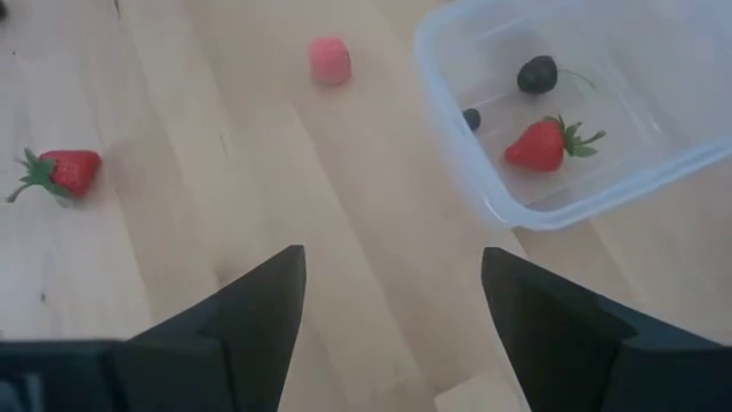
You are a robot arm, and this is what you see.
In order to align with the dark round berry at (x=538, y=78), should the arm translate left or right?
It's right for the dark round berry at (x=538, y=78).

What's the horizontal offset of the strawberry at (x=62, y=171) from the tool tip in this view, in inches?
8.5 in left, roughly.

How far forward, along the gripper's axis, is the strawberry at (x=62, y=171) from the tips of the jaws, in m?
0.142 m or so.

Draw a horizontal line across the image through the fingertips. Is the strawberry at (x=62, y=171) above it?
Yes.

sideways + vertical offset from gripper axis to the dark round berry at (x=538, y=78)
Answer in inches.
It's 4.2 in right and 1.9 in up in the gripper's frame.

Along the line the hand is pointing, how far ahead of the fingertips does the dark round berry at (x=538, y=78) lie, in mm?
It's 171 mm.

